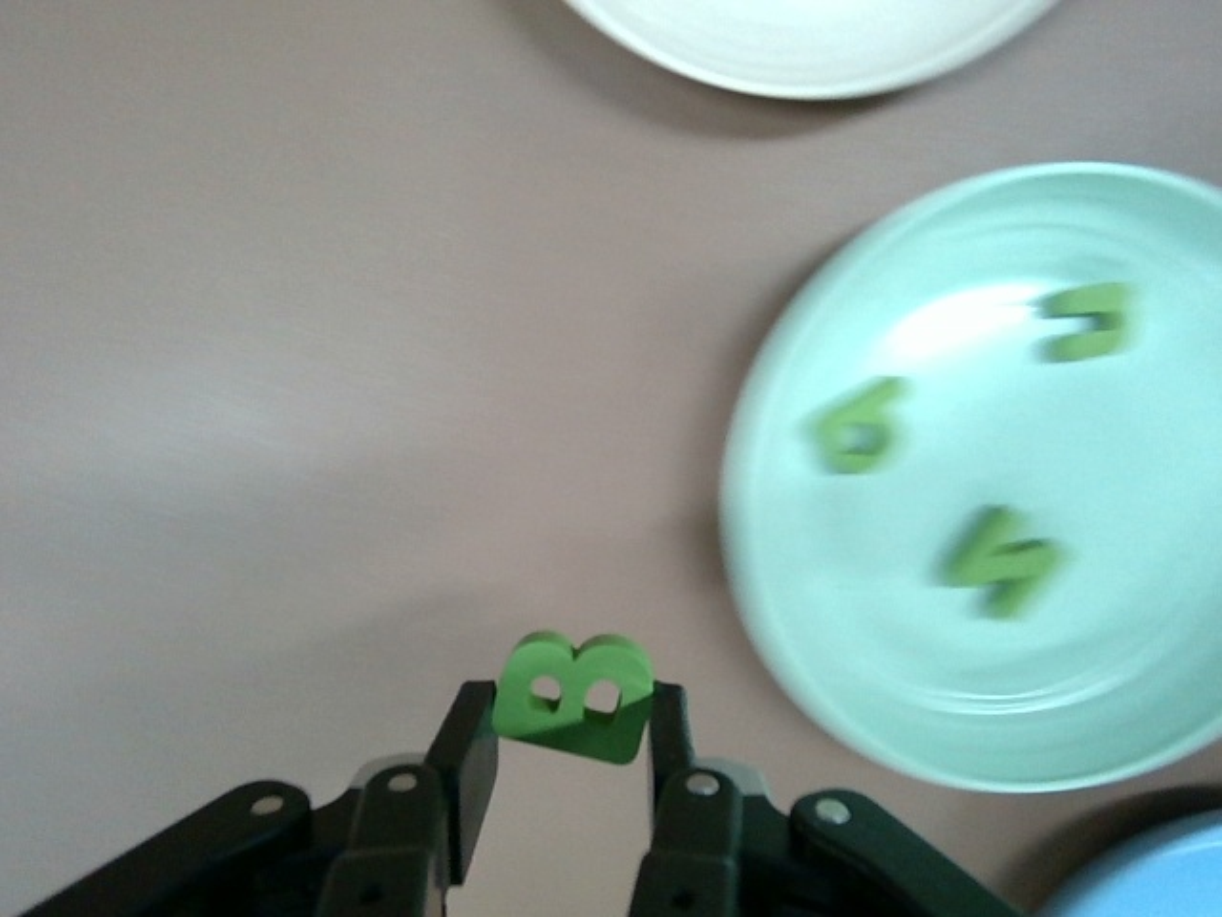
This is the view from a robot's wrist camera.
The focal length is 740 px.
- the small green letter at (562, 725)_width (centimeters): 3.1
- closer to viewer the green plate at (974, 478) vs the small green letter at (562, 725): small green letter
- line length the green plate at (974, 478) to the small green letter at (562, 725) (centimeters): 17.1
